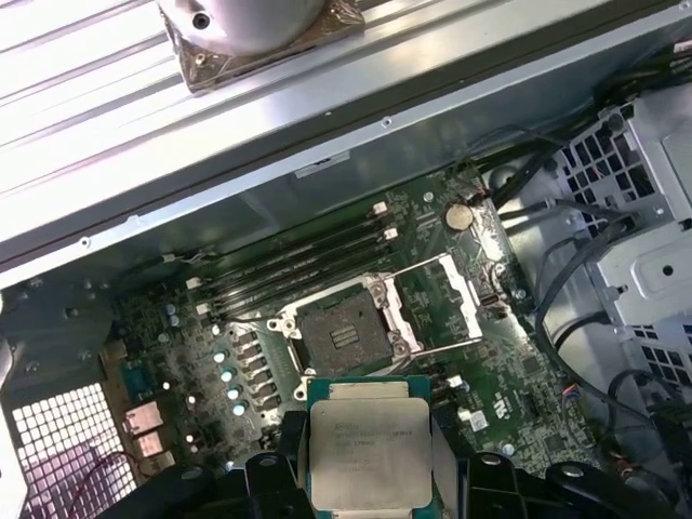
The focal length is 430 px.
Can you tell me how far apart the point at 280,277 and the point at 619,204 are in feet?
0.791

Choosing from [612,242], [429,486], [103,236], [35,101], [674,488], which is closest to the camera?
[429,486]

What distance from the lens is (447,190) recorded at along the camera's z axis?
0.329m

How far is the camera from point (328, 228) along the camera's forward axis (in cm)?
32.7

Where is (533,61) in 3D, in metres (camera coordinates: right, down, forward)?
(0.081, -0.087, 0.182)

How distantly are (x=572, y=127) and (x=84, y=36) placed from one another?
0.409 m

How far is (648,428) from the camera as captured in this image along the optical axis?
0.306 meters

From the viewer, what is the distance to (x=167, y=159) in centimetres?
35.7

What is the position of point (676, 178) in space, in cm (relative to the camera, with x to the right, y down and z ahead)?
(19.4, -5.0, 24.7)

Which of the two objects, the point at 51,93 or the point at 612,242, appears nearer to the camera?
the point at 612,242

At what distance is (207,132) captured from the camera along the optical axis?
35.9cm

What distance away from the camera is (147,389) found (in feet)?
1.034

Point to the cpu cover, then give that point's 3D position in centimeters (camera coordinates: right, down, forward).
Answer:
[438,308], at (7.1, 3.3, 32.3)

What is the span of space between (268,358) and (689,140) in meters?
0.303

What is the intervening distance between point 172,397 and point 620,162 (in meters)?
0.348

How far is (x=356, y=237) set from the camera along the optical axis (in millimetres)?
325

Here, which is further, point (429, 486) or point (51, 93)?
point (51, 93)

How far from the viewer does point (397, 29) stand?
35.9 cm
